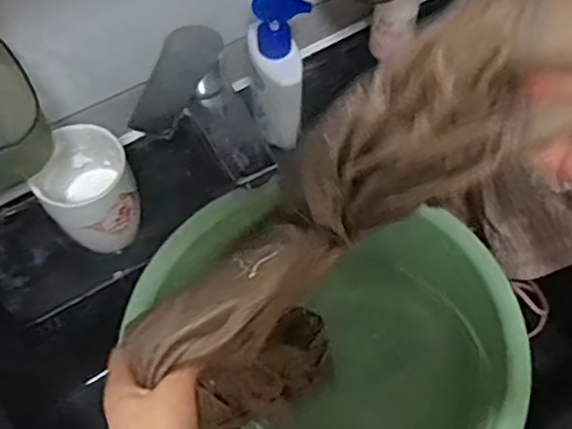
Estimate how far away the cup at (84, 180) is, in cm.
57.5
